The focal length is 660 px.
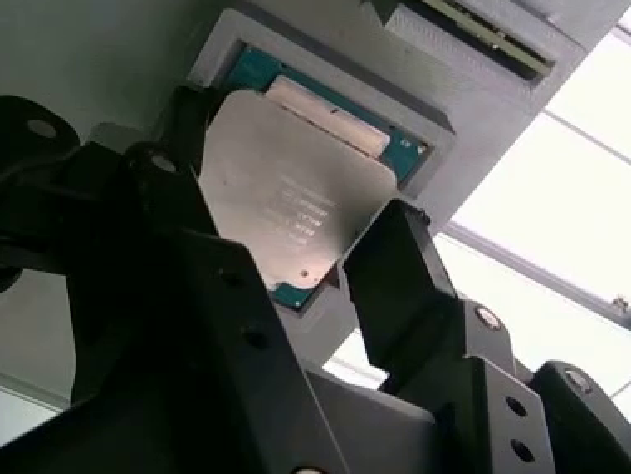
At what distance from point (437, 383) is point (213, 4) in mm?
88

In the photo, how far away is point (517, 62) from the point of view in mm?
125

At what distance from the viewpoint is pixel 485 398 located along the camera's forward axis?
0.096 meters

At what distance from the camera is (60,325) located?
18.4cm

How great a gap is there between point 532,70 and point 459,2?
20 millimetres

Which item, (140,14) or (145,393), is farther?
(140,14)

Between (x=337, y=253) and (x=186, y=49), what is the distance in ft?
0.191

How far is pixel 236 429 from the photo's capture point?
0.218 feet

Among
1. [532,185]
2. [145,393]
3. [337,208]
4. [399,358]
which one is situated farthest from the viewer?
[532,185]

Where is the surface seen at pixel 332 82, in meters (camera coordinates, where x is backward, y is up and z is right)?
(-0.137, 0.032, 0.003)

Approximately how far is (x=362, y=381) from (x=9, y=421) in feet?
0.390

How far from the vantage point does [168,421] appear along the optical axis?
0.074m

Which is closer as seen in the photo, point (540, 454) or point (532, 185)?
point (540, 454)

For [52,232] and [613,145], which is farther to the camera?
[613,145]

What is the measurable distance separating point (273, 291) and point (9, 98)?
0.264 ft

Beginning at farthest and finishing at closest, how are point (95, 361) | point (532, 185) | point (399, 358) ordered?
point (532, 185), point (399, 358), point (95, 361)

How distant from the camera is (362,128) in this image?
142mm

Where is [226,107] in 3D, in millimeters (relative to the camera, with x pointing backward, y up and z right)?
(-134, 27, -18)

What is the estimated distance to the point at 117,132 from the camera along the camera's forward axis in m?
0.124

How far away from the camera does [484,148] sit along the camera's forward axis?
0.520 ft

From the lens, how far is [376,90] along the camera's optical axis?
0.457ft

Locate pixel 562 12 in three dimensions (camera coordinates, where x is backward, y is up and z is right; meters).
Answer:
(-0.142, 0.047, 0.052)

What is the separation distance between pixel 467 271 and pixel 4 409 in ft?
0.508
